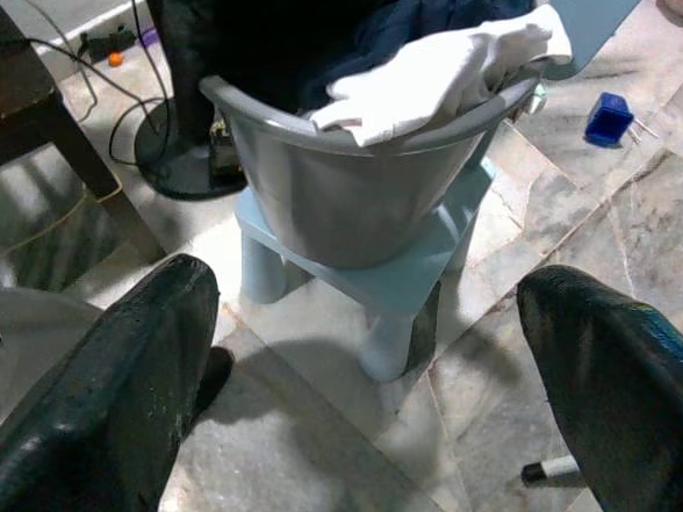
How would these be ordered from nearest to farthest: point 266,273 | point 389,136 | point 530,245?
point 389,136
point 266,273
point 530,245

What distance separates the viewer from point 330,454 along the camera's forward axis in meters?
0.780

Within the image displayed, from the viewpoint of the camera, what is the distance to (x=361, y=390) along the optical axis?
823 millimetres

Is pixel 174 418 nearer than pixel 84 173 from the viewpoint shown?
Yes

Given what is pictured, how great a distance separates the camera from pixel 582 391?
0.080 m

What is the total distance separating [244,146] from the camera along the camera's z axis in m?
0.414

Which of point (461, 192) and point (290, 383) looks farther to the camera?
point (290, 383)

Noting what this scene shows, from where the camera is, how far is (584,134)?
3.485ft

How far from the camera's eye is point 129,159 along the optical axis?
1024 mm

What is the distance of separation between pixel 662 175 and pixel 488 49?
0.910 metres

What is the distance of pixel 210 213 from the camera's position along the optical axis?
96.9cm

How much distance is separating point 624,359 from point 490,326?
85.0 cm

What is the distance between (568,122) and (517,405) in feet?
2.156

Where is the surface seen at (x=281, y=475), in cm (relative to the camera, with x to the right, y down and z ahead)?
(-9.7, 35.8, 76.5)

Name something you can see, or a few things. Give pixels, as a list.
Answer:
- basket [347,197]

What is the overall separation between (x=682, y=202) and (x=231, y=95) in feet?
3.363

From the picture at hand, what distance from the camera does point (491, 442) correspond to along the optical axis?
795mm

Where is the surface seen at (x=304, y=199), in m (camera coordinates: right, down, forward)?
(-0.035, -0.054, 0.447)
